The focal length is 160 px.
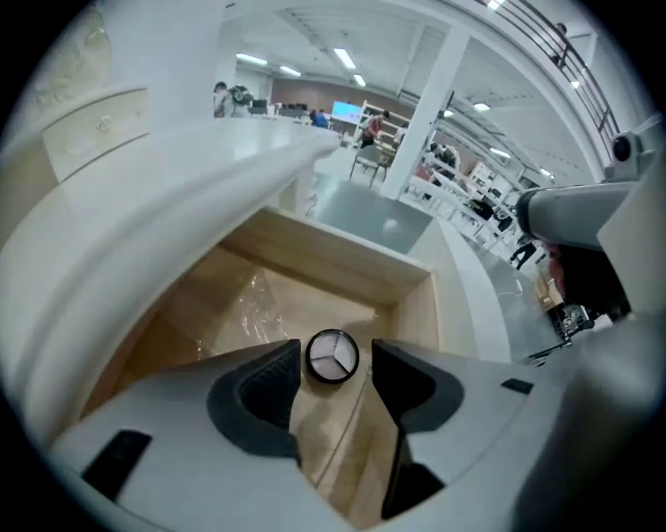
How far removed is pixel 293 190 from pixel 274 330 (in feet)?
0.615

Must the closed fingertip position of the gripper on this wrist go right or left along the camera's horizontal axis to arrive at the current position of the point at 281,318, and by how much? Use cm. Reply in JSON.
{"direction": "left", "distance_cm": 6.6}

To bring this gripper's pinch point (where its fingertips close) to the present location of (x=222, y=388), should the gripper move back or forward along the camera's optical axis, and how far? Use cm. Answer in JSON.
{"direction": "back", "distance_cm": 7.5}

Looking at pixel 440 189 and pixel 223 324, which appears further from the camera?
pixel 440 189

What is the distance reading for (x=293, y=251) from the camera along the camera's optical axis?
16.8cm

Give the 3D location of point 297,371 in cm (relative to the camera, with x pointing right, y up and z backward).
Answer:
(-2.3, -6.6, -8.4)

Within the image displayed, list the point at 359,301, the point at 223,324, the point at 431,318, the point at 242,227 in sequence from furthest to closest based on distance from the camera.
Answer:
the point at 359,301 > the point at 242,227 > the point at 223,324 > the point at 431,318

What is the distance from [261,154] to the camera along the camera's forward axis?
0.283ft

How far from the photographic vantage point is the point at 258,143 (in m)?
0.101

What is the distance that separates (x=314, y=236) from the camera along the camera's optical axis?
14.6 centimetres

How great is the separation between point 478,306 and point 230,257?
0.879 feet

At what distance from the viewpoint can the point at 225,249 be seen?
0.193 metres

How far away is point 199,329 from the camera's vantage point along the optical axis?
0.126 metres

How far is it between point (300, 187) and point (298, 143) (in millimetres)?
94

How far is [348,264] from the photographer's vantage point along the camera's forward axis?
16.0 cm

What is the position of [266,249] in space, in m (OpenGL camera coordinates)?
(-0.081, 0.017, -0.178)

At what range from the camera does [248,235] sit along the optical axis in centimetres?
16.8

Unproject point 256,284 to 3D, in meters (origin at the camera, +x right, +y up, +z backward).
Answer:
(-0.095, -0.025, -0.178)

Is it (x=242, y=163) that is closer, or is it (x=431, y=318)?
(x=242, y=163)

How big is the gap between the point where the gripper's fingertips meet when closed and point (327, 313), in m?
0.070

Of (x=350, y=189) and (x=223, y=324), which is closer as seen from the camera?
(x=223, y=324)

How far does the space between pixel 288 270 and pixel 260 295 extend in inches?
1.81

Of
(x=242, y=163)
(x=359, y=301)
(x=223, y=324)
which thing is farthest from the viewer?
(x=359, y=301)

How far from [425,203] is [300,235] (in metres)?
3.079

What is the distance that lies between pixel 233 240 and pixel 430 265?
23.5 cm

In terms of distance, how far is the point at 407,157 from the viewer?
65.17 inches

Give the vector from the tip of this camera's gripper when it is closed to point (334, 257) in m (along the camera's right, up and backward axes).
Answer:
(-0.009, 0.060, -0.048)
